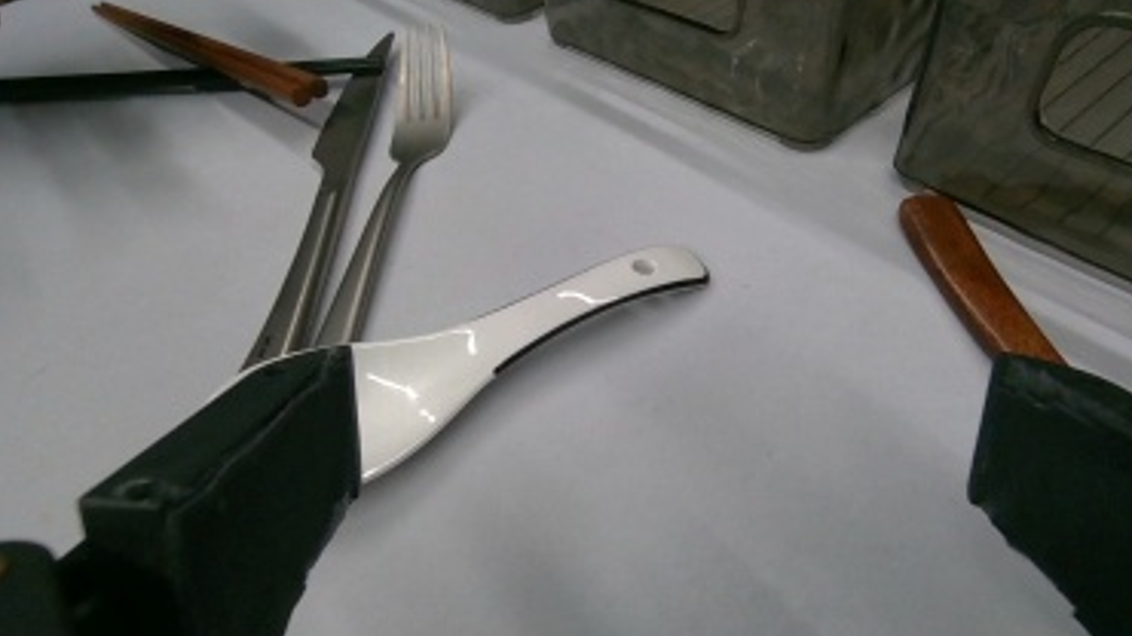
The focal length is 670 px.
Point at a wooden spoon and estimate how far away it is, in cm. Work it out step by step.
Position in the image: (965, 276)
Endpoints: (949, 305), (997, 271)
Apparent size = √((997 - 949)² + (305 - 271)²) = 59 px
True size ≈ 1.6 cm
Distance from the camera = focal length × true size / apparent size = 670 × 1.6 / 59 = 18.2 cm
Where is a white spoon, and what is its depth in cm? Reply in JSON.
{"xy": [515, 328], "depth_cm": 17.0}
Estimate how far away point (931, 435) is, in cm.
15.0
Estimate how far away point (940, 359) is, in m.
0.164
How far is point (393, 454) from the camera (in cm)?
15.3
